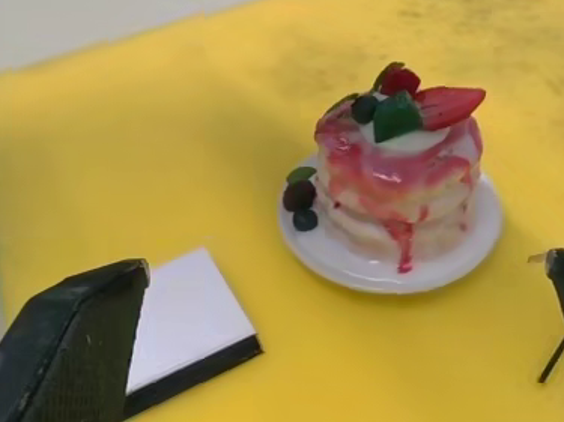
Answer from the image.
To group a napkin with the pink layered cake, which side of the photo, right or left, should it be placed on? right
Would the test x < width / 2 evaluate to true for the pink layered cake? no
